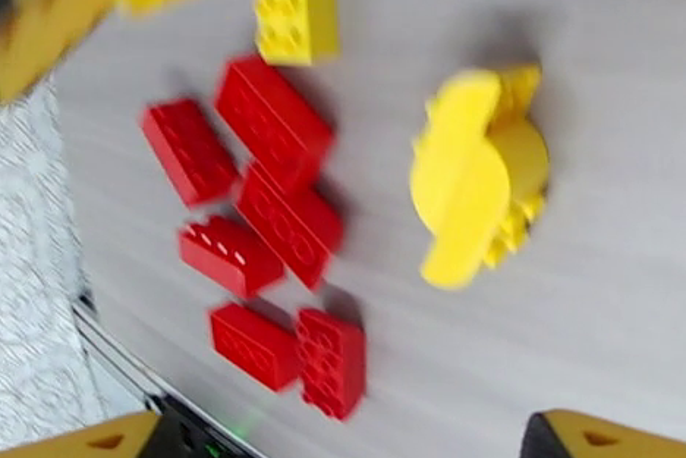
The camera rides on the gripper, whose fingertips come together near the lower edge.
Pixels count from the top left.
Is the red lego at <266, 113> located at the right of the gripper, in this picture? Yes or no? -> no
